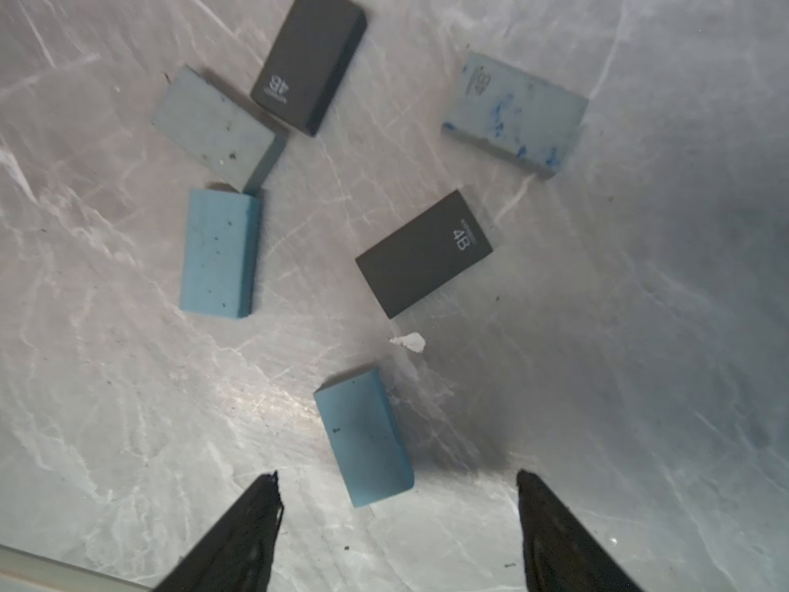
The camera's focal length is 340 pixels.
the black eraser at (322, 30) in-plane TCP correction: Left: 28 mm, up: 113 mm
L/R of the blue eraser at (352, 401) w.r.t. gripper: Left
the grey eraser at (512, 113) lateral displacement from the gripper axis: Right: 39 mm
the grey eraser at (512, 113) up/down from approach axis (gripper frame): Up: 88 mm
